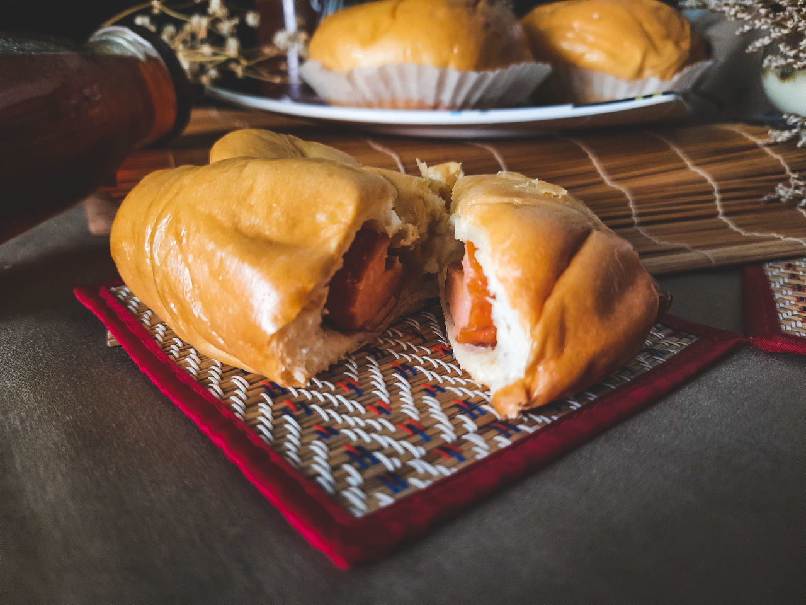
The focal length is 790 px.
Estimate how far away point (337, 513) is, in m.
0.149
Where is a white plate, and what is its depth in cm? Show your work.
Position in the image: (471, 118)
Endpoints: (206, 91), (685, 115)
Apparent size = √((685 − 206)² + (115 − 91)²) = 480 px
Real size ≈ 16.7 cm
Distance = focal length × real size ÷ apparent size = 790 × 16.7 ÷ 480 = 27.5 cm
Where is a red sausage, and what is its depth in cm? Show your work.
Position in the image: (364, 284)
Endpoints: (348, 330), (383, 234)
Apparent size = √((383 − 348)² + (330 − 234)²) = 102 px
Real size ≈ 2.5 cm
Distance = focal length × real size ÷ apparent size = 790 × 2.5 ÷ 102 = 19.4 cm
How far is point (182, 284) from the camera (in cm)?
19.1
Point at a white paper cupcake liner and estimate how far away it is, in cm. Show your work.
Position in the image: (423, 85)
Endpoints: (302, 77), (537, 85)
Apparent size = √((537 − 302)² + (85 − 77)²) = 235 px
Real size ≈ 8.8 cm
Distance = focal length × real size ÷ apparent size = 790 × 8.8 ÷ 235 = 29.6 cm
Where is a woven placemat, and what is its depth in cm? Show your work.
Position in the image: (385, 420)
Endpoints: (163, 391), (738, 342)
Apparent size = √((738 − 163)² + (391 − 342)²) = 577 px
Real size ≈ 12.7 cm
Distance = focal length × real size ÷ apparent size = 790 × 12.7 ÷ 577 = 17.4 cm
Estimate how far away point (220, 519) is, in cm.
15.8
